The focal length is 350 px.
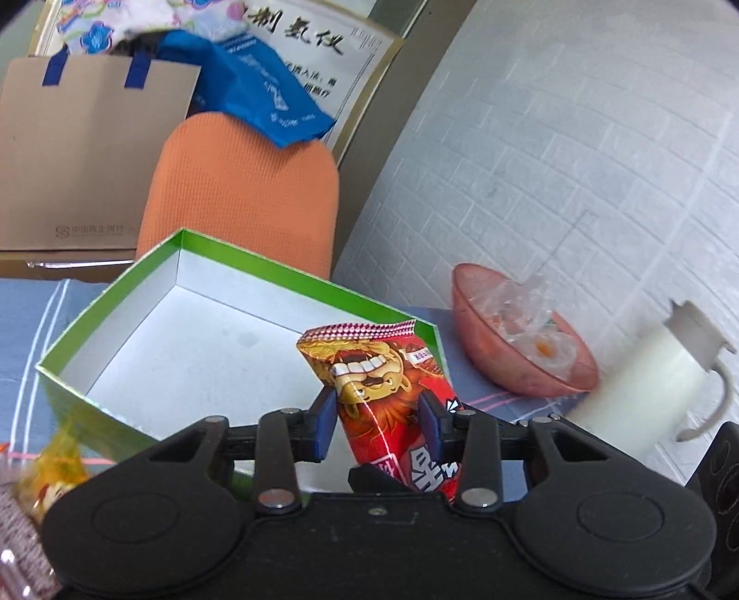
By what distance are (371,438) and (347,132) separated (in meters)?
0.906

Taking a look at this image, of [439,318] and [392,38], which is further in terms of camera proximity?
[392,38]

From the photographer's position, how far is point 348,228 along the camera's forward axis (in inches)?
41.22

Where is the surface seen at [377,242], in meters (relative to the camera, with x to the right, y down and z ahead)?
(-0.007, -0.210, 0.947)

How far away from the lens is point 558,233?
21.05 inches

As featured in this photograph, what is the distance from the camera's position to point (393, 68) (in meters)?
0.737

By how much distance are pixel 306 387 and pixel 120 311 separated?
17.0cm

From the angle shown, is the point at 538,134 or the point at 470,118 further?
the point at 470,118

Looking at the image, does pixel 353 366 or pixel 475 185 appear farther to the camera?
pixel 475 185

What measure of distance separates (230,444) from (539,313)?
400 mm

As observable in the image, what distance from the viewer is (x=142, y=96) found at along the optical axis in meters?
0.384

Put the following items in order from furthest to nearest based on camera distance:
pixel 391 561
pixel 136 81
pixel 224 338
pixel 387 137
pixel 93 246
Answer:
pixel 387 137 → pixel 93 246 → pixel 136 81 → pixel 224 338 → pixel 391 561

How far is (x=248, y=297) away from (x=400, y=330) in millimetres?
202

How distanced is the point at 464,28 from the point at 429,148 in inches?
15.79

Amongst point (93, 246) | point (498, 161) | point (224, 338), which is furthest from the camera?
point (498, 161)

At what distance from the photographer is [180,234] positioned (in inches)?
10.83

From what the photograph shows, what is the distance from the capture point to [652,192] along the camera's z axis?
0.388 m

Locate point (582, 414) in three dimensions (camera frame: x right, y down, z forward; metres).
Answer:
(0.269, 0.130, 0.388)

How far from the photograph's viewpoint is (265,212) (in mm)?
540

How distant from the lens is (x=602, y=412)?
0.358 meters

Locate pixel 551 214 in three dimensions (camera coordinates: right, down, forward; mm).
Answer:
(307, -184, 543)

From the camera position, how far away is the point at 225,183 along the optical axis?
1.576 feet

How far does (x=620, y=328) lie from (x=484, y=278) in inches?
9.44
